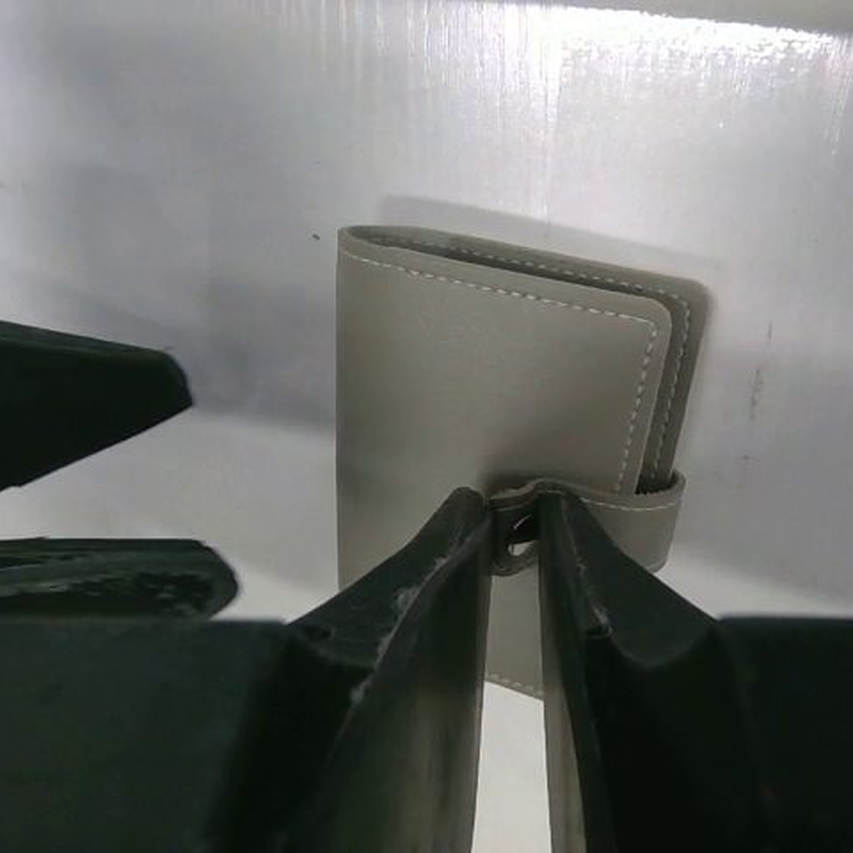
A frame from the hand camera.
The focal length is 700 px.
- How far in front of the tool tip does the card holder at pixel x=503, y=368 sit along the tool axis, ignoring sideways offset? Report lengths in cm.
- about 2.2 centimetres
